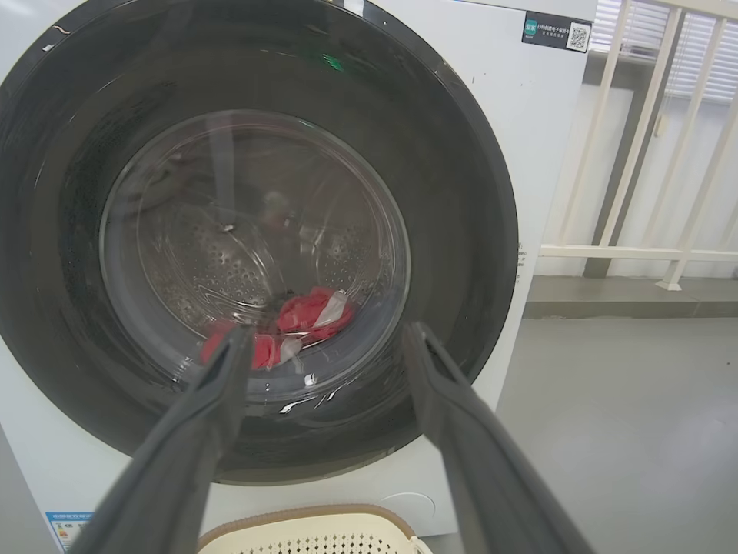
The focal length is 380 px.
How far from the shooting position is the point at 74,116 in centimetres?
24.1

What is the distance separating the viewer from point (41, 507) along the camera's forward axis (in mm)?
409

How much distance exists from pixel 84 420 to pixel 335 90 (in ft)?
1.284

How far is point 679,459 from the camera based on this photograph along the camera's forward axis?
2.530 ft

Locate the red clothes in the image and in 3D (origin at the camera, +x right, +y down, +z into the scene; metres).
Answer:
[311, 311], at (-0.073, 0.044, 0.474)

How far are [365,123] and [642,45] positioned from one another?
129.9 cm

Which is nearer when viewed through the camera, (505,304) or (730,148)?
(505,304)

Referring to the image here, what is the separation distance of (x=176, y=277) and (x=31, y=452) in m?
0.255

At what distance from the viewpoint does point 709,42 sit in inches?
42.16

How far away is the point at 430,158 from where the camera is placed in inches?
11.97

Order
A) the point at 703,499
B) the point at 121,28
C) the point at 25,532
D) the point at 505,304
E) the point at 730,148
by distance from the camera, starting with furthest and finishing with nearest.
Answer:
the point at 730,148 > the point at 703,499 > the point at 25,532 > the point at 505,304 > the point at 121,28

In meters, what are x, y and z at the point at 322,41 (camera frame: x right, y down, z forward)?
(-0.032, -0.166, 0.252)

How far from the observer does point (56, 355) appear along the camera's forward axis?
313 millimetres

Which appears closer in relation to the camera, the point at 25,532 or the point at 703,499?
the point at 25,532

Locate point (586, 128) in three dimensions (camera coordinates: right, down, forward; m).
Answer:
(0.736, -0.503, 1.269)

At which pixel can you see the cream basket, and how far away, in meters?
(319, 532), 0.475 meters

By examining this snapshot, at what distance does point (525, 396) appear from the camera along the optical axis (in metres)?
0.927

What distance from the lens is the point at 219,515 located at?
46.4cm

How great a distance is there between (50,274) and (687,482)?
3.454ft
